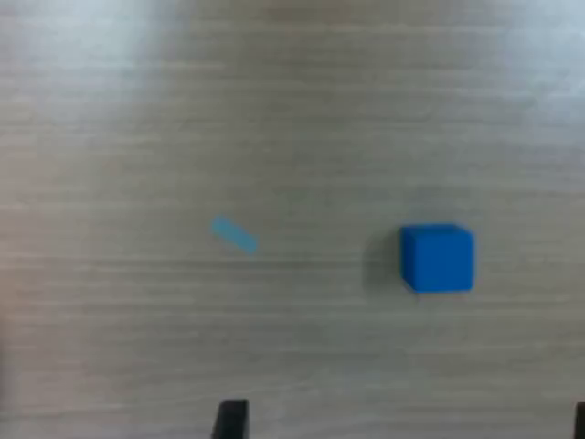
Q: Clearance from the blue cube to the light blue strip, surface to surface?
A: 7 cm
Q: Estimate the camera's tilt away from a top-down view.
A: 10 degrees
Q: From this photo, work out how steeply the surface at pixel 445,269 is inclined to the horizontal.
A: 1 degree
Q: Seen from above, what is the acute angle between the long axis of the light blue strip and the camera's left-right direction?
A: 33 degrees
